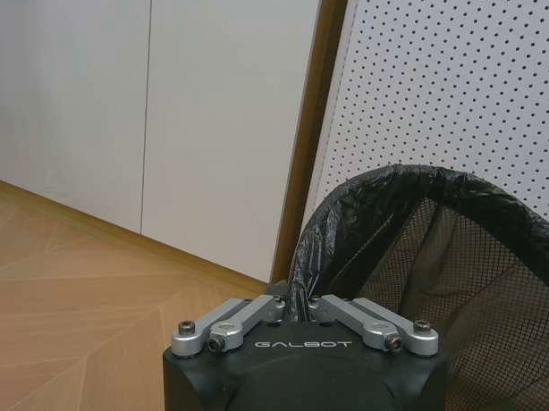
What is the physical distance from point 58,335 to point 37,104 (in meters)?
0.67

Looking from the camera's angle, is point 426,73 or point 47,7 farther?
point 47,7

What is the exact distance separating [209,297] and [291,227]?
29.2 cm

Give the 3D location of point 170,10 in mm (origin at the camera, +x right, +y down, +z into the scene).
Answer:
(-224, -421, 760)

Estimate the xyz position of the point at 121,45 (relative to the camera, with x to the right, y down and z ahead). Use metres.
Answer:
(-0.359, -0.376, 0.824)

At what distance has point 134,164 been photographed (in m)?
0.92

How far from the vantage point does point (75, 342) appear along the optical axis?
27.47 inches

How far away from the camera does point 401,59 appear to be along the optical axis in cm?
59.7

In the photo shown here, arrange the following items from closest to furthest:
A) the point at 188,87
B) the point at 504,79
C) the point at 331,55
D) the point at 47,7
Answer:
the point at 504,79 → the point at 331,55 → the point at 188,87 → the point at 47,7

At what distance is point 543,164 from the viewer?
54.9 centimetres

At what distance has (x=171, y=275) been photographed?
97.0 cm

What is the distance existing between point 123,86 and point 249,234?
473 millimetres

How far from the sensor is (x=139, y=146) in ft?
2.93

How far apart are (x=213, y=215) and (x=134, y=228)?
0.874 feet

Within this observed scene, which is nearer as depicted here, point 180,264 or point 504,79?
point 504,79

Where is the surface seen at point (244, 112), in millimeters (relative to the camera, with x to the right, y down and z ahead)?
(-64, -201, 761)

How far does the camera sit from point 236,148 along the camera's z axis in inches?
31.15

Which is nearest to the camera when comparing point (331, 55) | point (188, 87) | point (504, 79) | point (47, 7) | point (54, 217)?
point (504, 79)

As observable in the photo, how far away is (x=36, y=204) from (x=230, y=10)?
0.97 metres

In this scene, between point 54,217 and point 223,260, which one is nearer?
point 223,260

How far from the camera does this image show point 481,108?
565mm

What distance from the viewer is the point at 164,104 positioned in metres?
0.83

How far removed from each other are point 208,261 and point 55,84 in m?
0.63
